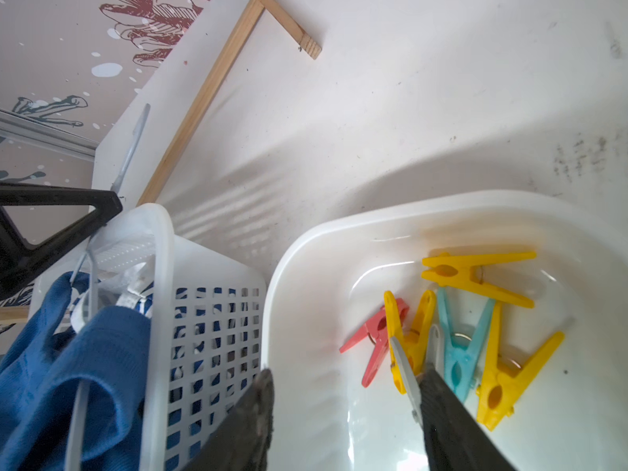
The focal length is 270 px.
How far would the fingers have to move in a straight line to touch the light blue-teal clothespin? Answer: around 76 millimetres
